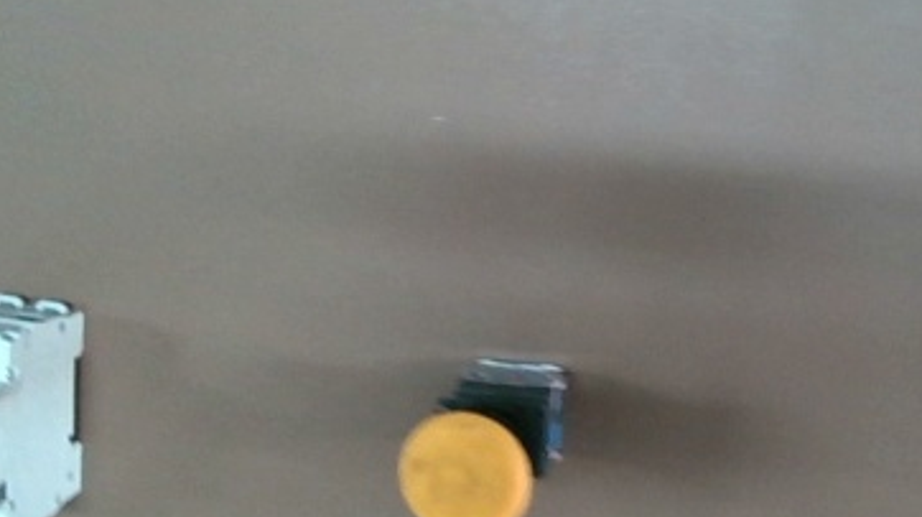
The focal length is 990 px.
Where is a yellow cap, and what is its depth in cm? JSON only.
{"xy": [464, 469], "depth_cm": 28.5}
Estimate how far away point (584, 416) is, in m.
0.363
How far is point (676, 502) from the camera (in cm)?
36.8
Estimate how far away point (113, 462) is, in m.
0.376
